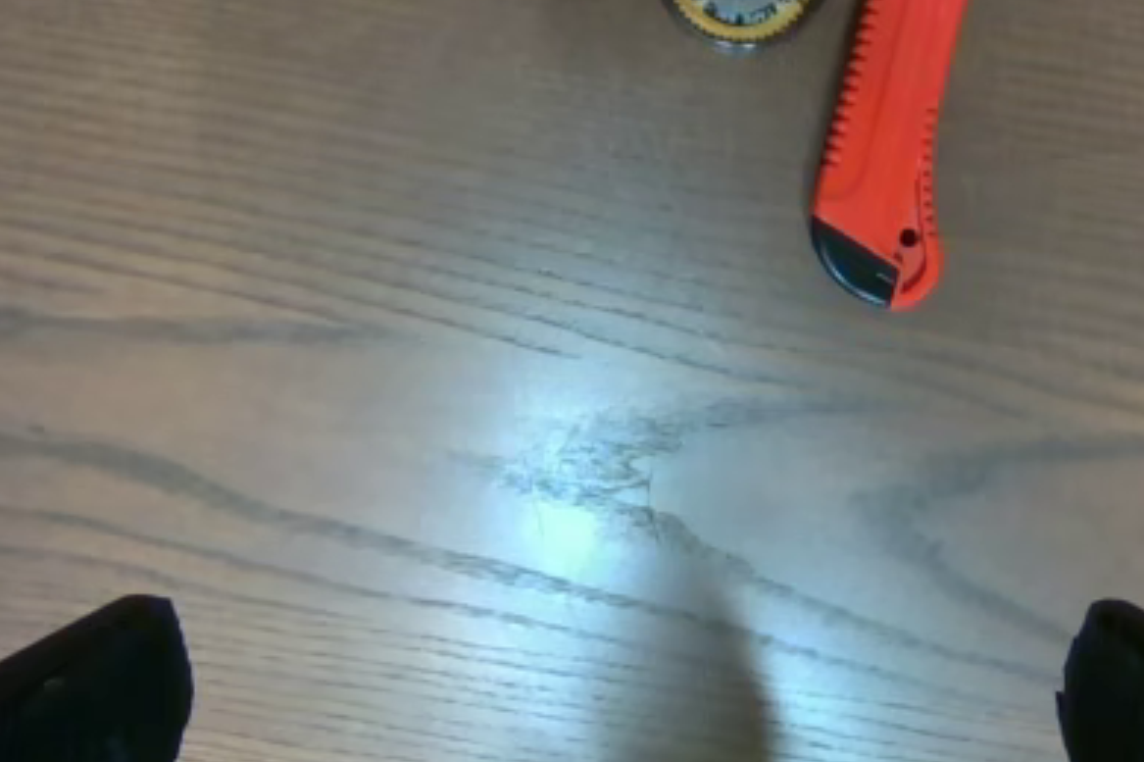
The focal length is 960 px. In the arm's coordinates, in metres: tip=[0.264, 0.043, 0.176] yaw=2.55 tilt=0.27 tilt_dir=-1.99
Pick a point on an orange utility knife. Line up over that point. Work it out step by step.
Orange utility knife: pixel (874, 204)
Spot straight below the gripper: (640, 308)
Error right in the image ≈ 0.062 m
Error up in the image ≈ 0.033 m
Image right, in the arm's axes = (cos(yaw), sin(yaw)) = (cos(2.55), sin(2.55)) = (-0.830, 0.558)
Image up, in the arm's axes = (-sin(yaw), cos(yaw)) = (-0.558, -0.830)
Move = error right * image right + error up * image up = 0.062 * (-0.830, 0.558) + 0.033 * (-0.558, -0.830) = (-0.070, 0.007) m
New position = tip + move = (0.264, 0.043) + (-0.070, 0.007) = (0.194, 0.050) m
Distance to move = sqrt((-0.070)^2 + 0.007^2) = 0.070 m
Already lined up (within 0.02 m)? 0.070 >= 0.02, so no
